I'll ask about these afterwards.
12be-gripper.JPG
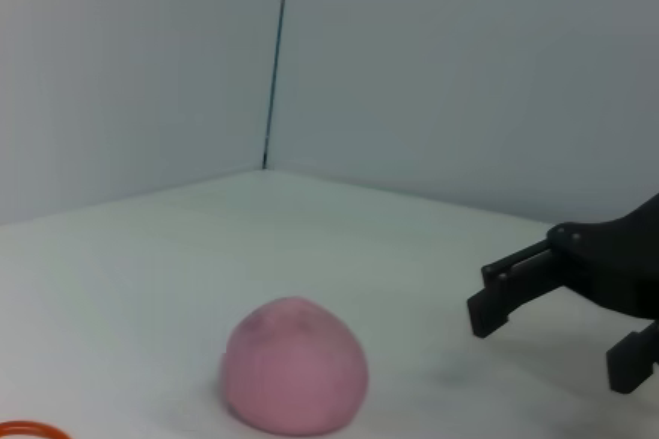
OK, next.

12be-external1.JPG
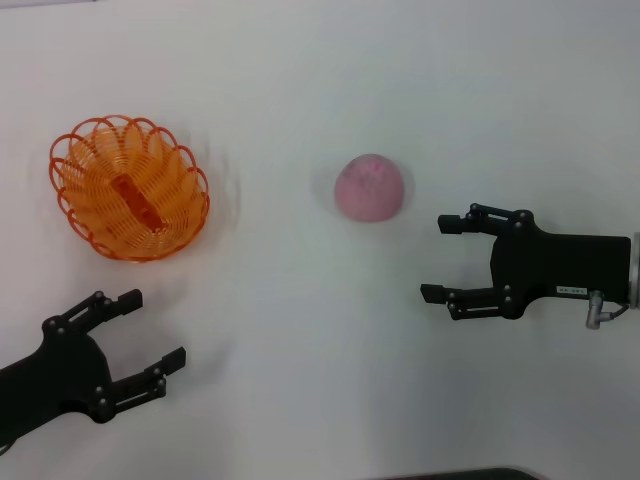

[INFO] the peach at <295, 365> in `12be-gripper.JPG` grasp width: 6.0 centimeters
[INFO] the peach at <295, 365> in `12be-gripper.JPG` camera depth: 36.1 centimeters
